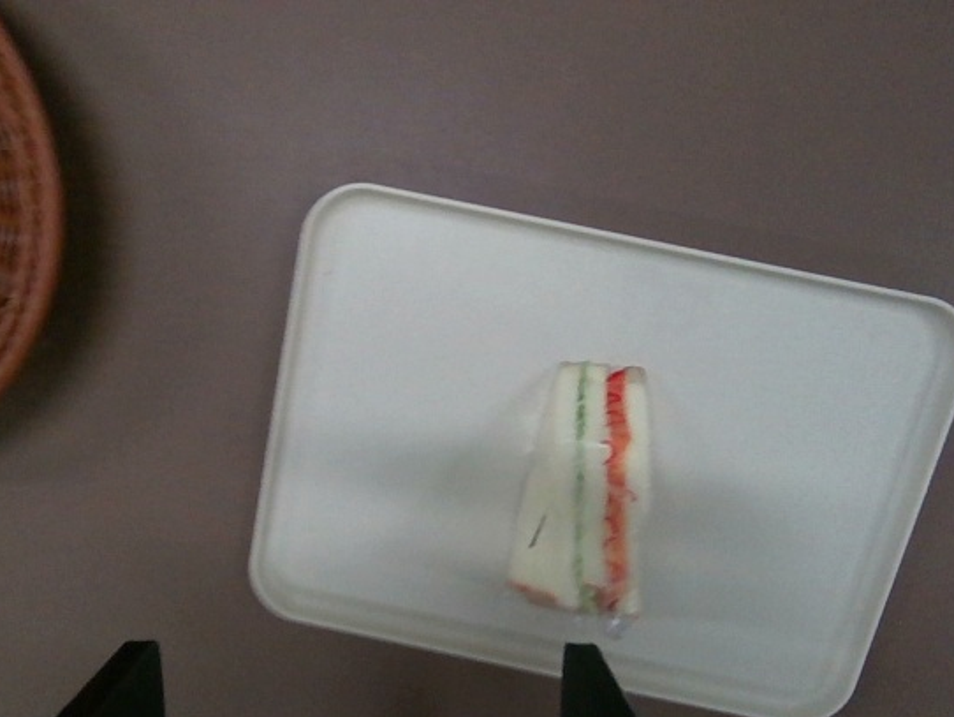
**A case fits the tray located at (414, 353) snugly. Would there be room to spare if the sandwich were put in it instead? Answer in JSON.**
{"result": "yes"}

**If both were moved onto an empty tray, which would take up more of its surface, the tray located at (414, 353) or the sandwich? Answer in JSON.**
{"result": "the tray"}

